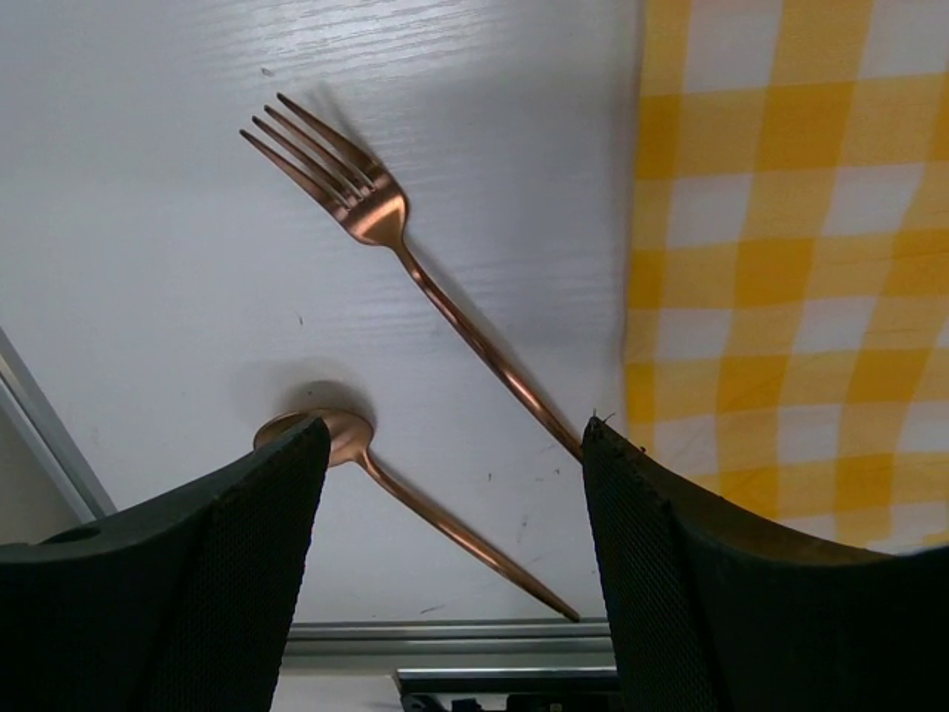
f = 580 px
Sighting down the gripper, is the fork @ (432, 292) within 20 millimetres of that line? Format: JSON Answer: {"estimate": false}
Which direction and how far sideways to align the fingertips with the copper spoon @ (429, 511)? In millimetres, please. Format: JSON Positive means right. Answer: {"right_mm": -17}
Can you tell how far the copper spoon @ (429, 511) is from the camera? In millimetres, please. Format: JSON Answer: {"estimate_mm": 290}
